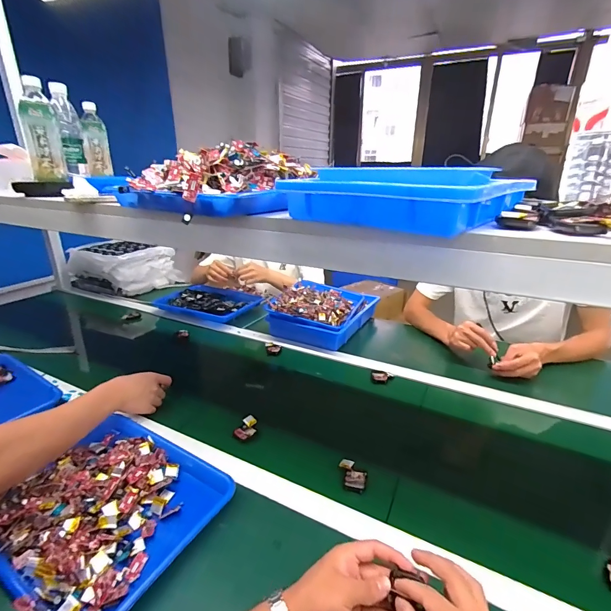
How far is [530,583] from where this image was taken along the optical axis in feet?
1.51

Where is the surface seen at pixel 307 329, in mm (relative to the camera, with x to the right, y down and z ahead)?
(7, 65, 957)

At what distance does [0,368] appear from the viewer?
2.674ft

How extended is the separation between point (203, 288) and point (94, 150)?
0.57m

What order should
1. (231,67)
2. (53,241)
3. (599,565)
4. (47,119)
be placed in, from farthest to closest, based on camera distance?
(231,67), (53,241), (47,119), (599,565)

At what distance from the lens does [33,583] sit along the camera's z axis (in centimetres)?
42.1

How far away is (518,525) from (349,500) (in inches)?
9.21

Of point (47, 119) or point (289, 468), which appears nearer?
point (289, 468)

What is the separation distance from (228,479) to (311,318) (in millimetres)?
517

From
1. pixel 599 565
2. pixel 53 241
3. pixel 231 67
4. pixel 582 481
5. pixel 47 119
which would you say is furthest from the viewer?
pixel 231 67

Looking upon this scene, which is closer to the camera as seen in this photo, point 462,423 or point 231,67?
point 462,423

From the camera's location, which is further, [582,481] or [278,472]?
[582,481]

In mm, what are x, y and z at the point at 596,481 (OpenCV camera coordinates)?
(816, 492, 991)

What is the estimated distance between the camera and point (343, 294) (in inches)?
47.35

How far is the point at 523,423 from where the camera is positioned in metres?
1.11

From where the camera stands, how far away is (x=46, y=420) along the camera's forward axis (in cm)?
50.8

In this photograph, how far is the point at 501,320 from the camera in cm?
103.9

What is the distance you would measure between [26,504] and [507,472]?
1.23 metres

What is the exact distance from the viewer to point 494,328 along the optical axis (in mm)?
1063

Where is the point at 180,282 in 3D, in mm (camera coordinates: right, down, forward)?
(-528, -97, 1495)

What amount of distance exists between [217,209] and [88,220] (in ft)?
1.06

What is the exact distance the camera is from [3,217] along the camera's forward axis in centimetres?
83.2

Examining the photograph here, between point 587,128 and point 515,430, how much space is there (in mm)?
938
